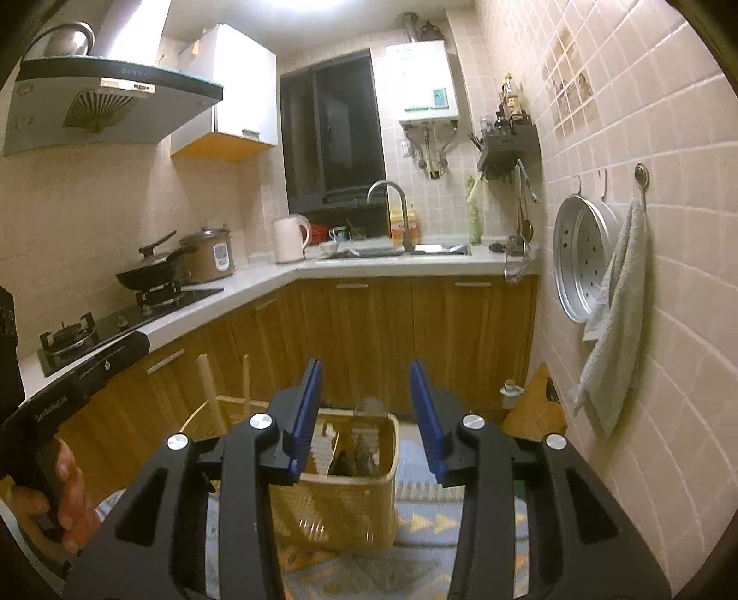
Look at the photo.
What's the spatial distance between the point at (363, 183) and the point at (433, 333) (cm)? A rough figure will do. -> 105 cm.
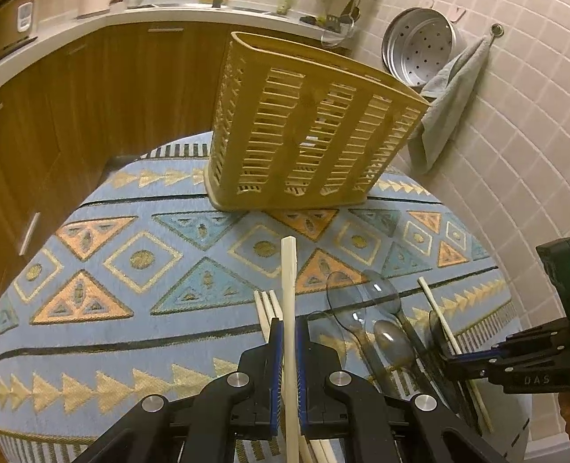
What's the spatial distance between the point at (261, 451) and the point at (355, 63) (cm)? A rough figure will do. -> 34 cm.
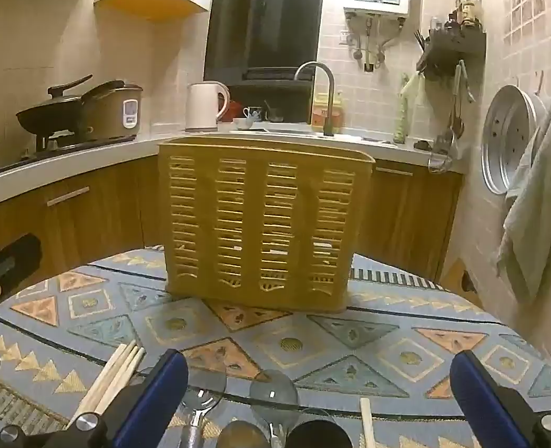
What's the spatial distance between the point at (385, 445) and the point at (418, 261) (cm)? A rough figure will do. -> 121 cm.
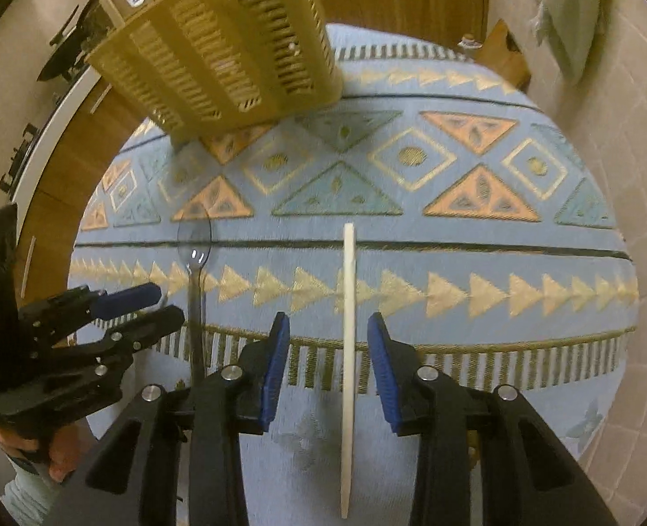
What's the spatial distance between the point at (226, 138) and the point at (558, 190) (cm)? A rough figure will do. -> 29 cm.
